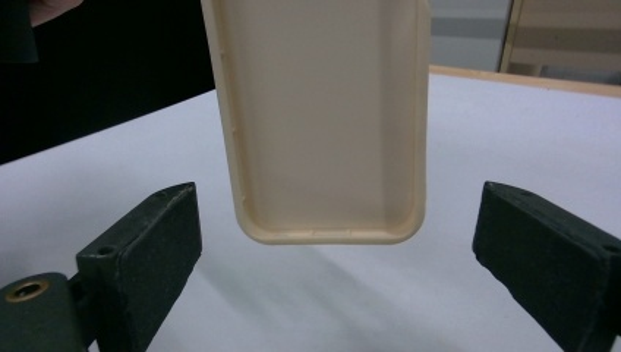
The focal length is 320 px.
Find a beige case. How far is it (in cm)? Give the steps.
Position in the image: (320, 62)
Opposite edges: (223, 121), (425, 121)
Apparent size = 425 - 223 = 202 px
Actual size ≈ 8.1 cm
Distance from the camera = focal length * actual size / apparent size = 320 * 8.1 / 202 = 12.8 cm
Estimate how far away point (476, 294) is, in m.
0.16
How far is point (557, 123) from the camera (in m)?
0.29
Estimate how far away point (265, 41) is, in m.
0.13
